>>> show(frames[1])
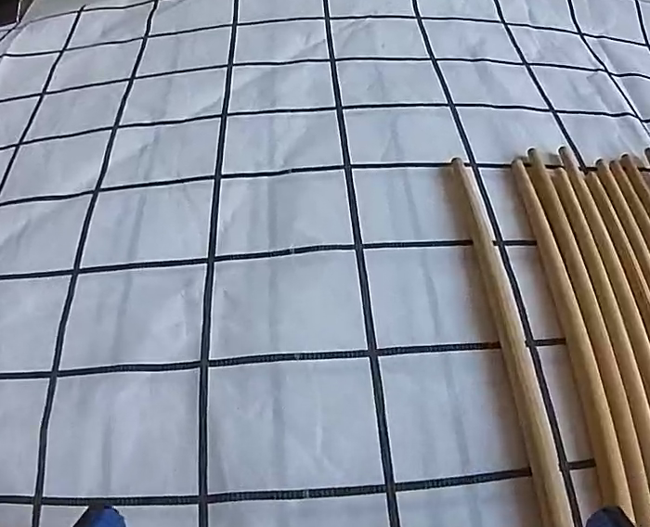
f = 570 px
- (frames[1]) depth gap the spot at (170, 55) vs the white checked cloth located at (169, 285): 89 mm
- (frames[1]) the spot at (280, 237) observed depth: 185 mm
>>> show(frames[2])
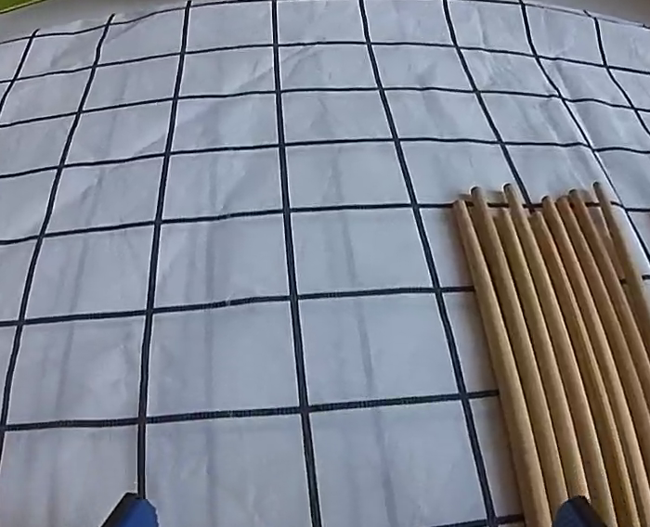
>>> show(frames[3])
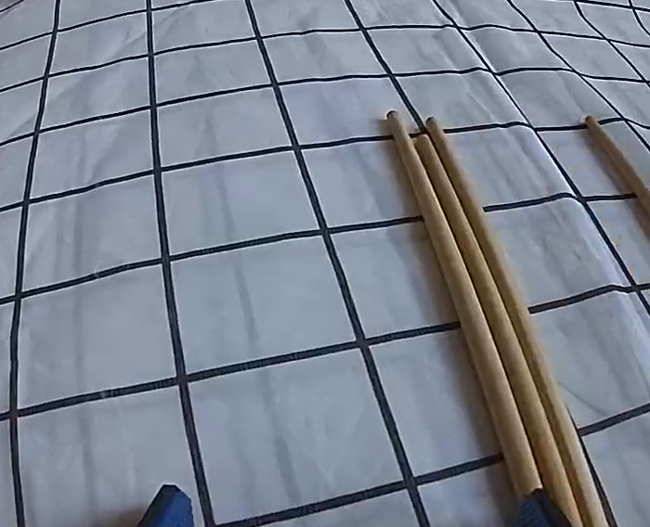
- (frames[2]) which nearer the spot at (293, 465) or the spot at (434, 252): The spot at (293, 465)
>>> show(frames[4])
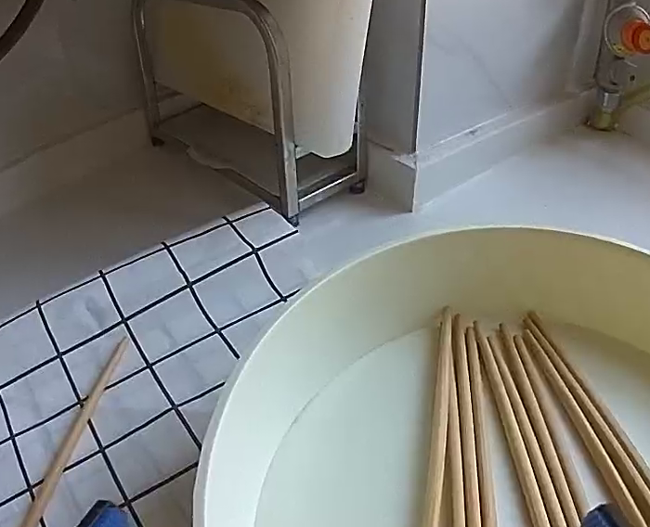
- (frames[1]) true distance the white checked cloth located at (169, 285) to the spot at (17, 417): 62 mm
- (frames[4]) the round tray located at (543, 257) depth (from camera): 290 mm
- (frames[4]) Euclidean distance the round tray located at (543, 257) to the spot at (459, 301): 52 mm
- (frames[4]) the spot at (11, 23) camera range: 360 mm
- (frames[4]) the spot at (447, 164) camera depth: 442 mm
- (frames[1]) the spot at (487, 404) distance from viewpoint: 146 mm
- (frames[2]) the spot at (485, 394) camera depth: 161 mm
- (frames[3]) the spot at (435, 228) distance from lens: 169 mm
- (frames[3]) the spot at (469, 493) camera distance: 122 mm
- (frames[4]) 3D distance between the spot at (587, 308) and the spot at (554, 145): 293 mm
